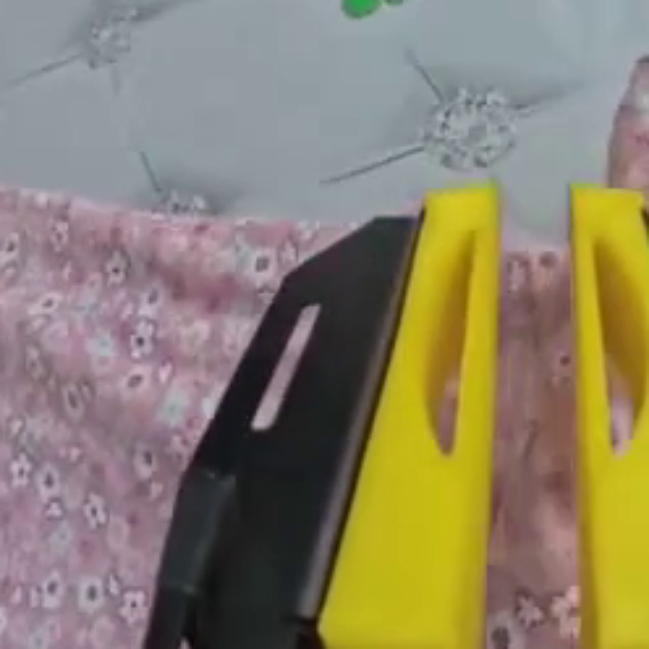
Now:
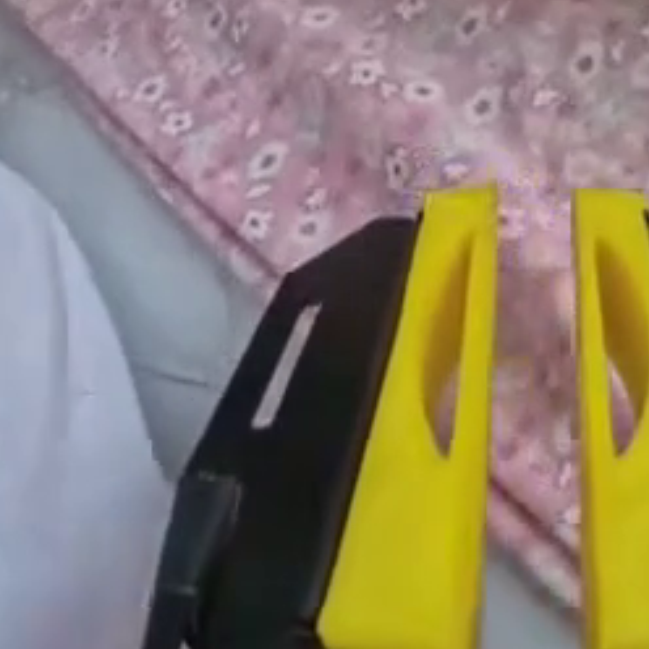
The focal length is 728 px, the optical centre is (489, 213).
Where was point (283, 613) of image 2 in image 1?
on the gripper
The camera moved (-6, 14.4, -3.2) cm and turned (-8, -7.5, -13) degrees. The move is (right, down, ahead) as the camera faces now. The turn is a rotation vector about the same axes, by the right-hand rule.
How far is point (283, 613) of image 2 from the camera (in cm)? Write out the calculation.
Match in image 1: it moves with the camera, so can't triangulate
Depth ≈ 6.0 cm
